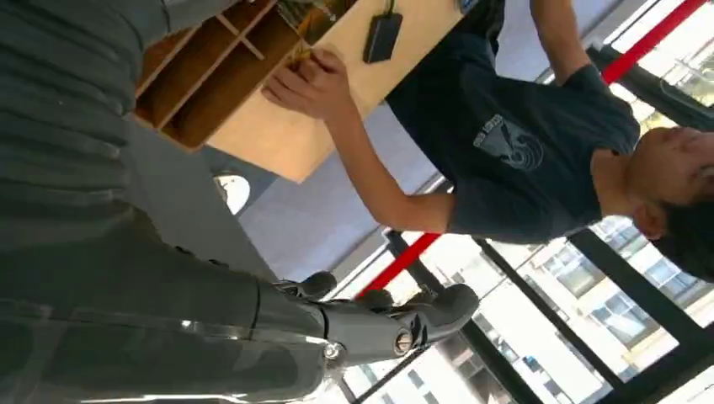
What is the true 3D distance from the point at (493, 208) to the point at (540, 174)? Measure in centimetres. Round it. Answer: about 9 cm
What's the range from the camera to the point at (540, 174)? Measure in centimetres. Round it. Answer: about 60 cm
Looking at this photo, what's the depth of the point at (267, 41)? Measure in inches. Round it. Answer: about 11 in
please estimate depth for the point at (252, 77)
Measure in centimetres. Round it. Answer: about 28 cm
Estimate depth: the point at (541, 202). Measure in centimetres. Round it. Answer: about 60 cm
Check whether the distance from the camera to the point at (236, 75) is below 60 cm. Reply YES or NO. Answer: YES
